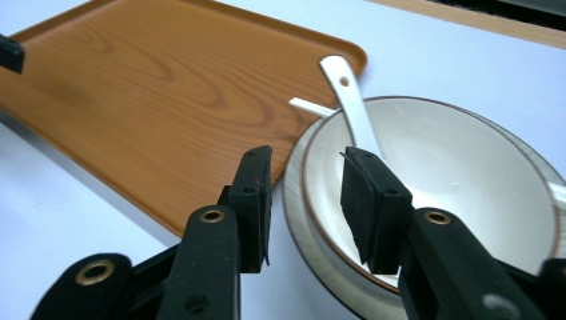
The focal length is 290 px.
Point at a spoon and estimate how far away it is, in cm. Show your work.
Location: (350, 100)
Endpoints: (344, 113), (364, 104)
Size in the image = √((364 − 344)² + (113 − 104)²) = 22 px
Real size ≈ 1.3 cm
Depth = focal length × real size ÷ size in the image = 290 × 1.3 ÷ 22 = 17.1 cm
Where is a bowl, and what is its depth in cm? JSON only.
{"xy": [455, 166], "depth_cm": 17.4}
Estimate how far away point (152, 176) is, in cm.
22.8
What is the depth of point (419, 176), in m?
0.189
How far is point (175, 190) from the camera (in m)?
0.220
